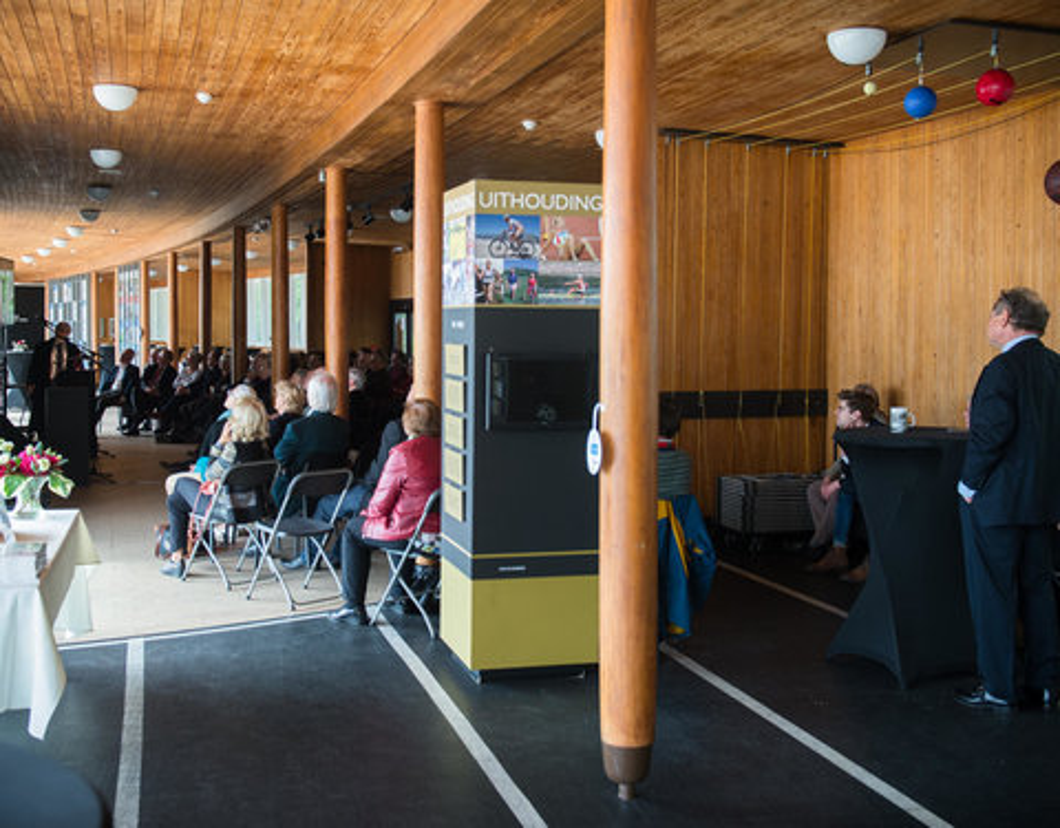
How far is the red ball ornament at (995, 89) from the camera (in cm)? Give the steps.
Opposite edges: (975, 86), (1014, 86)
Actual size ≈ 19.7 cm
Size in the image = 1014 - 975 = 39 px
Focal length ≈ 1120 px
Distance from the camera = focal length * actual size / size in the image = 1120 * 19.7 / 39 = 565.7 cm
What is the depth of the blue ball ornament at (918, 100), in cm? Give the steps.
Opposite edges: (919, 84), (919, 119)
Actual size ≈ 18.5 cm
Size in the image = 119 - 84 = 35 px
Distance from the camera = focal length * actual size / size in the image = 1120 * 18.5 / 35 = 592.0 cm
